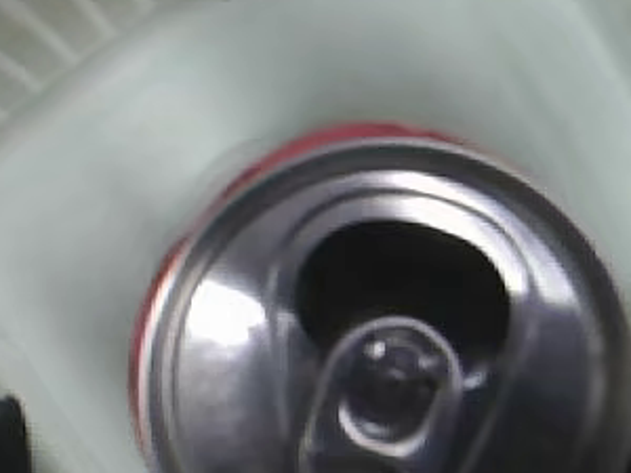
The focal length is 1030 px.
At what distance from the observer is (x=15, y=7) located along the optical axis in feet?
0.632

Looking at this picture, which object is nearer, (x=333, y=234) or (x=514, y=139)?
(x=333, y=234)

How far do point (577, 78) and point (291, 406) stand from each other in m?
0.187

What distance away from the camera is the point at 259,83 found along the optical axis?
0.259 m

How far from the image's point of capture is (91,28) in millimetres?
232

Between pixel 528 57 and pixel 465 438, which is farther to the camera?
pixel 528 57

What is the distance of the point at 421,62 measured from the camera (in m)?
0.261

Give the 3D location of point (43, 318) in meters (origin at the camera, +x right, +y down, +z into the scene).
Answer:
(-0.068, 0.020, 0.257)

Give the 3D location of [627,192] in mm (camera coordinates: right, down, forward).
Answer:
(80, -11, 268)

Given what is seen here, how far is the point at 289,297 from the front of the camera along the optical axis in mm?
99

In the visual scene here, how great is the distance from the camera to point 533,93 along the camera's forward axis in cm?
26.4

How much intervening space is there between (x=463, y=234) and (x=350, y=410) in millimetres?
20

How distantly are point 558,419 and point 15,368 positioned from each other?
0.609ft

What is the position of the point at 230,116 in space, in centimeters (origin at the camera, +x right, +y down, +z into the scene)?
(-2.1, -3.0, 25.8)

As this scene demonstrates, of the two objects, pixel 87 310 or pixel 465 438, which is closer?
pixel 465 438

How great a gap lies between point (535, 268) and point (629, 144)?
177 mm

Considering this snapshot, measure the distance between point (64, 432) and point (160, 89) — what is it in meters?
0.090

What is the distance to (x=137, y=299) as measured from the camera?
25.9 centimetres

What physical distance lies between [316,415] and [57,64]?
161 mm

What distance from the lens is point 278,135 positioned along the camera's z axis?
25.9cm

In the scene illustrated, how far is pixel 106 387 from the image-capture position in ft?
0.855
